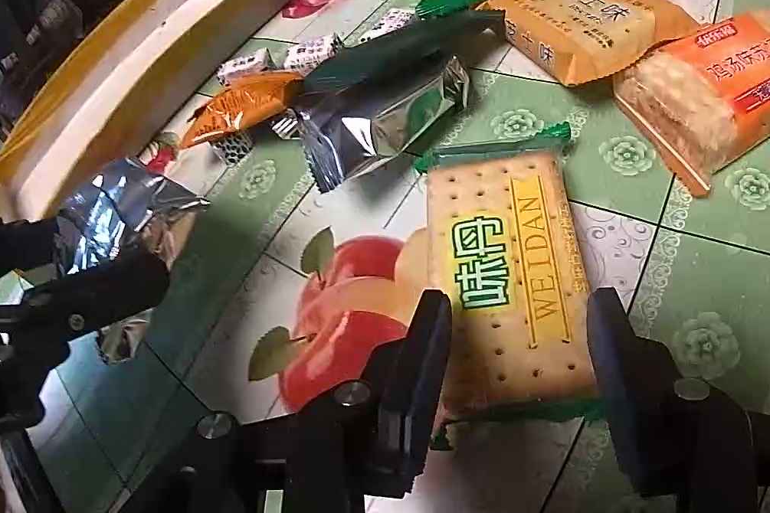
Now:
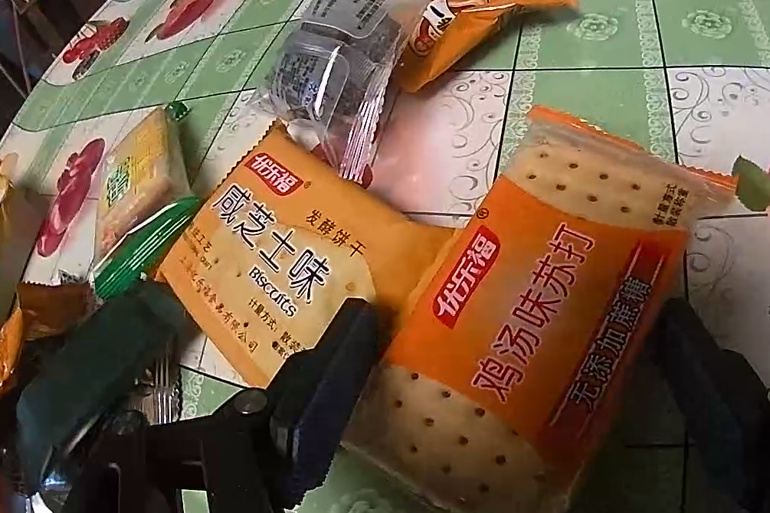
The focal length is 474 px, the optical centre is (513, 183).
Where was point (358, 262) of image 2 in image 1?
[648, 12]
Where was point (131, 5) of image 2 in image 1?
out of view
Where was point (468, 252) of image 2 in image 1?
[720, 28]
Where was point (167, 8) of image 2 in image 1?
out of view
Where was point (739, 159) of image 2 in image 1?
out of view
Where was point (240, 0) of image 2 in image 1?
out of view
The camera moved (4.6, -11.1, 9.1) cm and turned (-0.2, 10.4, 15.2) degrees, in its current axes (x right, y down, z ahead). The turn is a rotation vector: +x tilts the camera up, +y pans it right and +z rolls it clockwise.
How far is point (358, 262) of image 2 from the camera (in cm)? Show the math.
In image 1: (648, 12)
Lens distortion: too large to triangulate
Depth ≈ 12.1 cm
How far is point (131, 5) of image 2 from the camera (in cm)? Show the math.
In image 1: out of view, so can't triangulate
Depth ≈ 35.4 cm
